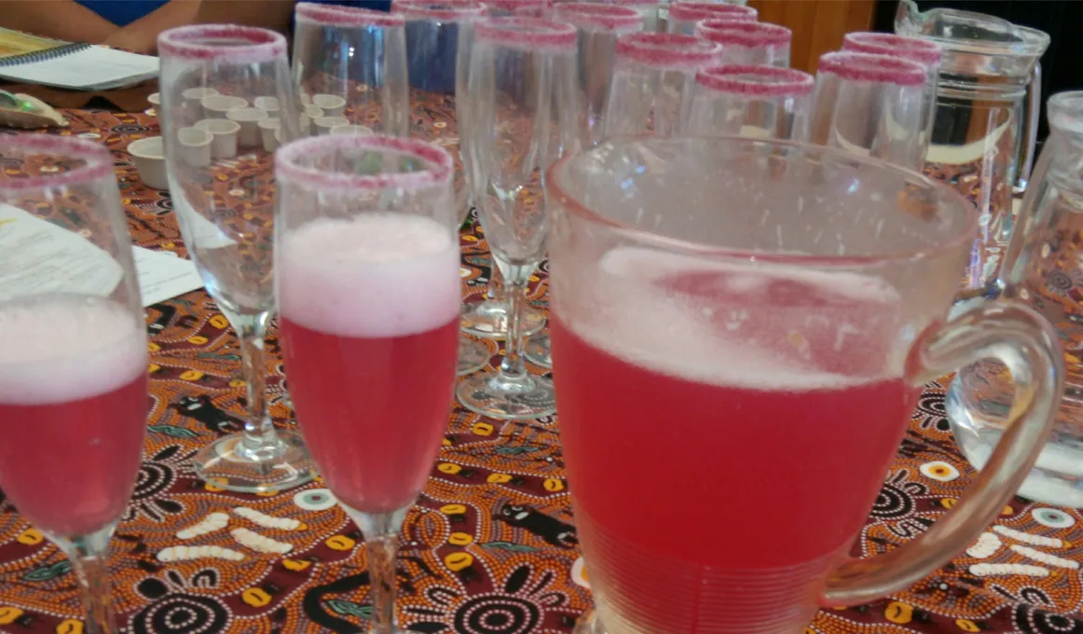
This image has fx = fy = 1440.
Checking the pitcher handle at 1007,461 against the glass foot at 255,464, the one with less depth is the pitcher handle.
In real life, the glass rim at 750,253 is about 120 millimeters long.
The length of the glass foot at 255,464 is about 49 millimeters.
